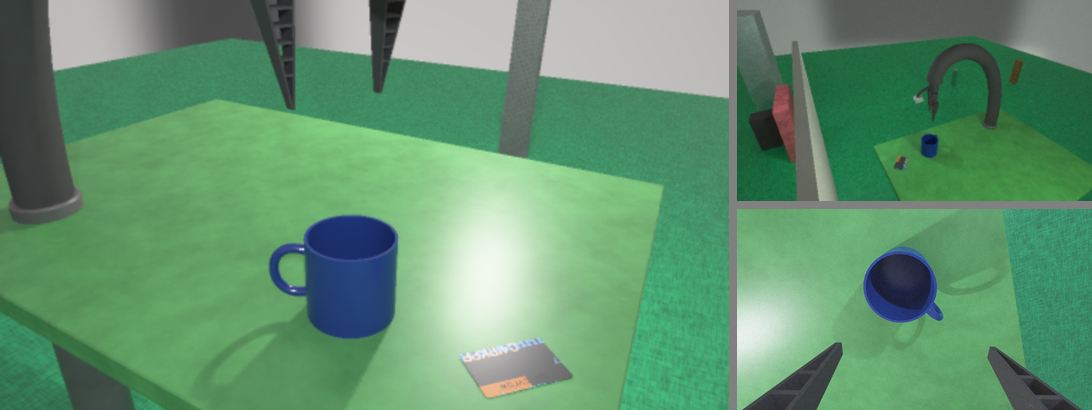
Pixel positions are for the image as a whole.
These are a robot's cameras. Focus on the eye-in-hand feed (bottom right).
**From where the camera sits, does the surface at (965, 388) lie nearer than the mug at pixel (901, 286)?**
Nope.

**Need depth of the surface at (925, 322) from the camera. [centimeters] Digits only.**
34.9

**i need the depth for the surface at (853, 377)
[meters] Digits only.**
0.393

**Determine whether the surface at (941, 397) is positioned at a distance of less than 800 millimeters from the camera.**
Yep.

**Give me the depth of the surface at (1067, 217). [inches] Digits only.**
35.7

